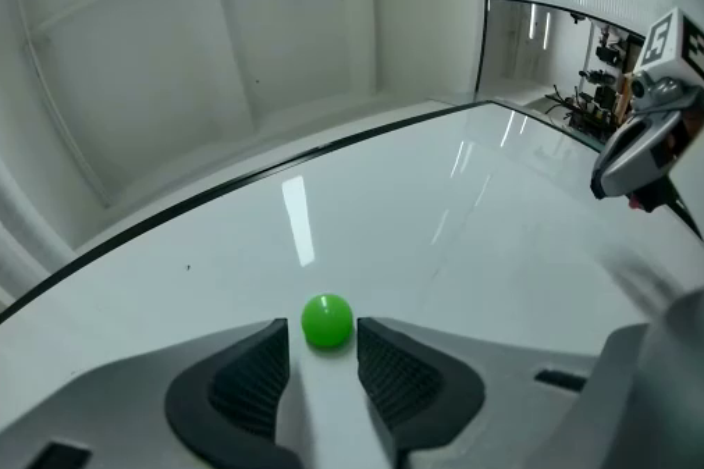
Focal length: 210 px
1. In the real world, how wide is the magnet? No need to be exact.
3 centimeters
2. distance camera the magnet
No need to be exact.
11 centimeters
